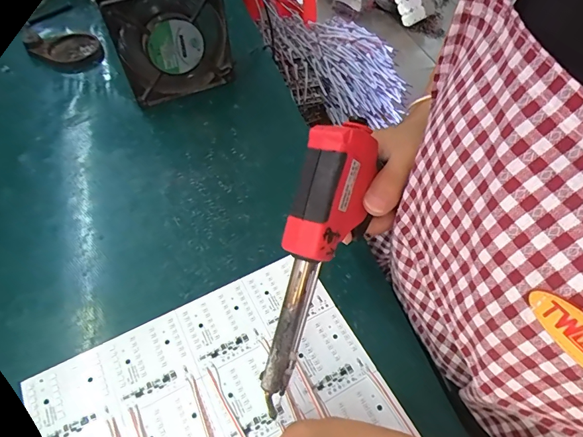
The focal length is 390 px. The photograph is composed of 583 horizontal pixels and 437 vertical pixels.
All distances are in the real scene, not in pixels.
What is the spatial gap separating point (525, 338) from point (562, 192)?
0.064 metres

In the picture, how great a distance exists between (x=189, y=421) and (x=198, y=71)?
0.365m

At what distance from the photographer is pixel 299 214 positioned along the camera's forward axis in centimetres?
23.9

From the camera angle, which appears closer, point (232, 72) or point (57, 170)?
point (57, 170)

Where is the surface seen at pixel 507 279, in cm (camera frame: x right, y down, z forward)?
(9.5, 2.7, 17.4)

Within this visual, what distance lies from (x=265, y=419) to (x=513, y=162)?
220 mm

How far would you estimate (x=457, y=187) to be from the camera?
0.201m

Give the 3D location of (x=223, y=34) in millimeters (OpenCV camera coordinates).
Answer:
(-75, -204, 439)

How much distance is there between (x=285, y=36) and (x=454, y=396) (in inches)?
37.40

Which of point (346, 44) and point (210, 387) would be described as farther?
point (346, 44)

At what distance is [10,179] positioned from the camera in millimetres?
392

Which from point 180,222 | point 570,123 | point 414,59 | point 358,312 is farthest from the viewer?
point 414,59

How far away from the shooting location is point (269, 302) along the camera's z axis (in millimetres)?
317

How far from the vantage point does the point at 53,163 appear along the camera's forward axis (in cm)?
40.6

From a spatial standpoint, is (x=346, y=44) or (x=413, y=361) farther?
(x=346, y=44)

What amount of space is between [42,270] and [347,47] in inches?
34.64

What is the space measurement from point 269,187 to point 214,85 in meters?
0.175

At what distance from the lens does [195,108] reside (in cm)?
46.2

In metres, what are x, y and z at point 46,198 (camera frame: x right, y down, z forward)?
(-0.241, -0.019, 0.388)

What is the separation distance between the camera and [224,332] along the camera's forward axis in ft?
1.000

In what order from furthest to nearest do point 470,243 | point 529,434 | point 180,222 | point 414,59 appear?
point 414,59 → point 180,222 → point 529,434 → point 470,243

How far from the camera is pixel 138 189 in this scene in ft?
1.298

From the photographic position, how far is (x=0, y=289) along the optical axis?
1.068ft
